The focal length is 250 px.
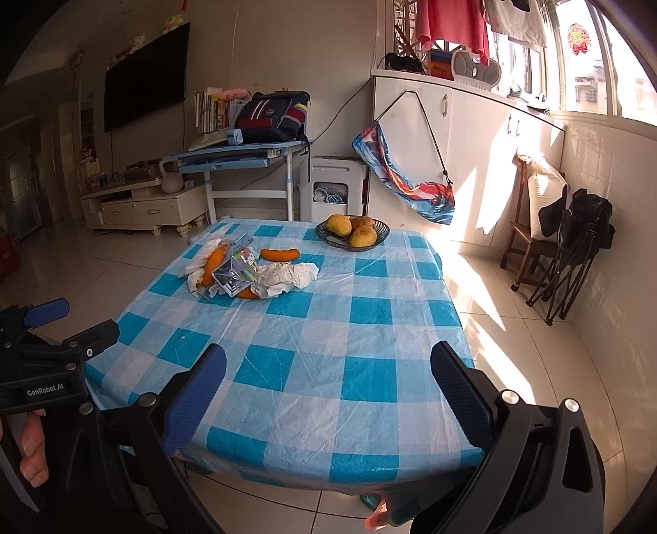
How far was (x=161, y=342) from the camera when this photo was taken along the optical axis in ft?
0.865

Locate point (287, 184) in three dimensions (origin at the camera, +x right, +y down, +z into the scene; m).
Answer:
(-0.239, -0.527, 1.377)

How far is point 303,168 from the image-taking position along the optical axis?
129.3 cm

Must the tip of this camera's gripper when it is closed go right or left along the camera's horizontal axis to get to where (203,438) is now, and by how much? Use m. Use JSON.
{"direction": "left", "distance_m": 0.116}

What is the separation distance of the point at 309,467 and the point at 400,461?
0.076m

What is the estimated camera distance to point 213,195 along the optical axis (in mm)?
1522

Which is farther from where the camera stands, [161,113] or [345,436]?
[161,113]

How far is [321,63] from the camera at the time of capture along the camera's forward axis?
1133mm

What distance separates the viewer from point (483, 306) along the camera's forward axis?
1018 millimetres

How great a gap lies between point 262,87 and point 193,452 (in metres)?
1.792

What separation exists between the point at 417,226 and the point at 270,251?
1.150m

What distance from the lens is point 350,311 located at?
0.334 meters

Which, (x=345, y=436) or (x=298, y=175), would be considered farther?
(x=298, y=175)

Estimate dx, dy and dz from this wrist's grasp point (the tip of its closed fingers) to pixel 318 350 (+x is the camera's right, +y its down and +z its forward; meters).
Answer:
(-0.014, 0.048, 0.148)

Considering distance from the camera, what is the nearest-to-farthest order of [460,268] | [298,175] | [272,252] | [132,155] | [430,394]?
1. [430,394]
2. [272,252]
3. [460,268]
4. [298,175]
5. [132,155]

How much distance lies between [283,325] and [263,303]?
5.5 cm

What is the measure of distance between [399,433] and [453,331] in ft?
0.526

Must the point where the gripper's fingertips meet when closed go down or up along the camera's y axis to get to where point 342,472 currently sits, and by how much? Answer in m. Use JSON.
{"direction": "down", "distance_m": 0.125}

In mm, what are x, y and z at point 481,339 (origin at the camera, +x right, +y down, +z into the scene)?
(600, 250, 848)

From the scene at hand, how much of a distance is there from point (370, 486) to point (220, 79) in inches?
80.34

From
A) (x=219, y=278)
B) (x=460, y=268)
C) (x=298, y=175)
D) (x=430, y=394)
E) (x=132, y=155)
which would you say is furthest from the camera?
(x=132, y=155)

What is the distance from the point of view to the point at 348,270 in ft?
1.379

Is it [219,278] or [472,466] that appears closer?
[472,466]

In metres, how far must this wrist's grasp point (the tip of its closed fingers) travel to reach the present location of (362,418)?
0.123

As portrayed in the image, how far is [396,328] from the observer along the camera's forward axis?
30.5 cm

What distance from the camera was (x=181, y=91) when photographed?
124.3 centimetres

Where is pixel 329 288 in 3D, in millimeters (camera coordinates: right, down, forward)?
(1, 19, 379)
